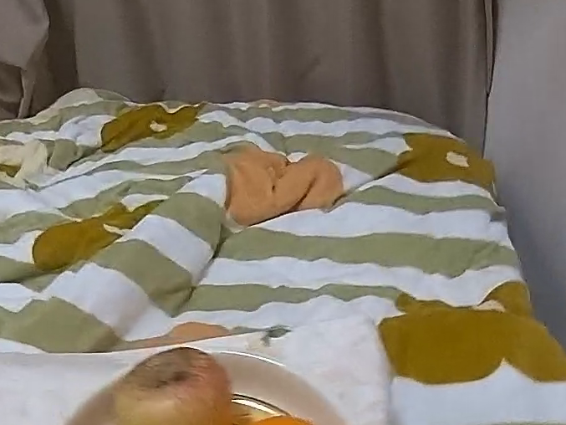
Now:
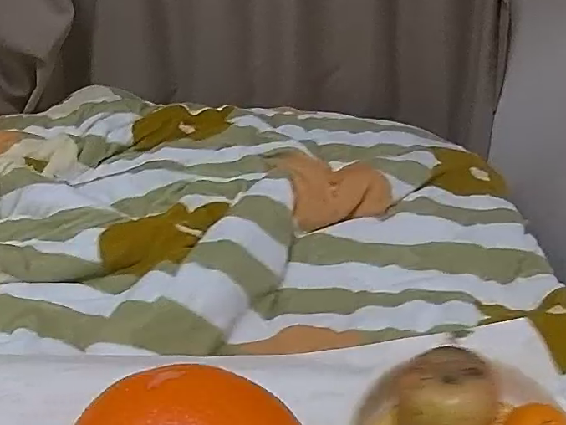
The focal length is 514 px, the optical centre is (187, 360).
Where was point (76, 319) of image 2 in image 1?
[1, 316]
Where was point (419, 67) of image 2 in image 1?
[407, 51]
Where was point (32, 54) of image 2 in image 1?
[13, 64]
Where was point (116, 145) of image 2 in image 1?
[84, 147]
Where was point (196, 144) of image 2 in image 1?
[159, 142]
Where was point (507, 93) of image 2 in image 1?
[497, 72]
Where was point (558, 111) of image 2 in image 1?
[542, 87]
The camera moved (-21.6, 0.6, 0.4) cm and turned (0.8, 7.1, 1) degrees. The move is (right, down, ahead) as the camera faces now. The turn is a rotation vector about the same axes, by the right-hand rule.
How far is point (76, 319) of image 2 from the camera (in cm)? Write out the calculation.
Same point in image 1: (1, 316)
Lens distortion: too large to triangulate
Estimated depth ~ 68.2 cm
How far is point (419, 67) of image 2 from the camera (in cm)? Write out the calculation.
Same point in image 1: (407, 51)
Lens distortion: too large to triangulate
Estimated depth ~ 114.3 cm
